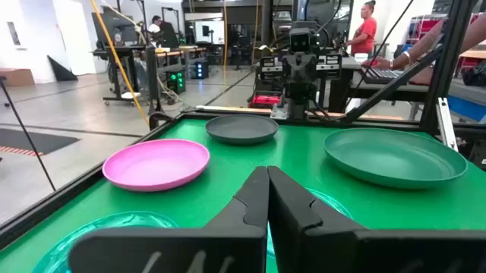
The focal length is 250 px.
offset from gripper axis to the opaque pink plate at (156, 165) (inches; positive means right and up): [-8, -7]
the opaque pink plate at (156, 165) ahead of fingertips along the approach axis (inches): 14
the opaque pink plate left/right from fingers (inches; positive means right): -8
